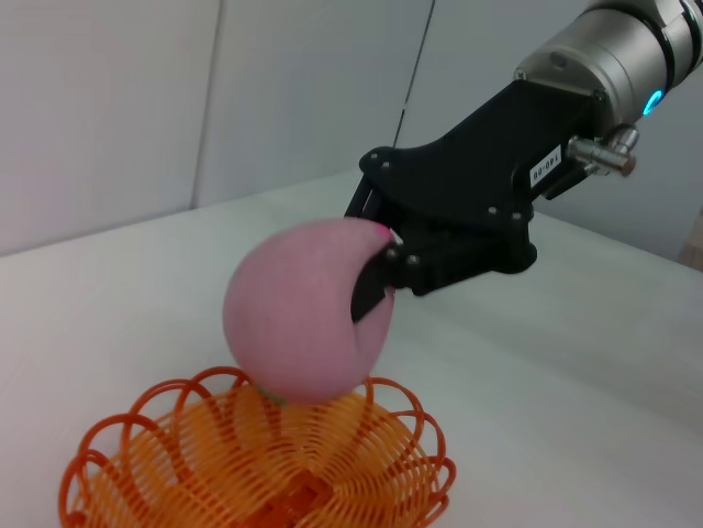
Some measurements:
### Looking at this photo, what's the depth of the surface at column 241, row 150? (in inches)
24.3 inches.

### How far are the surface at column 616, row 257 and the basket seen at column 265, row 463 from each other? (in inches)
22.2 inches.

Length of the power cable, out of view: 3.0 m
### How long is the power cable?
3.0 m

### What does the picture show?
A robot gripper is holding a pink rounded object over an orange woven basket on a white surface.

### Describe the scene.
A black robotic gripper on a silver arm holds a soft-looking pink, rounded object above an orange woven basket with a looped rim. The basket sits on a white surface, with pale panels behind it.

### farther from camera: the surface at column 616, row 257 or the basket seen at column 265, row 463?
The surface at column 616, row 257.

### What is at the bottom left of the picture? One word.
Basket

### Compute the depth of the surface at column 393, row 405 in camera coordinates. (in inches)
15.4 inches.

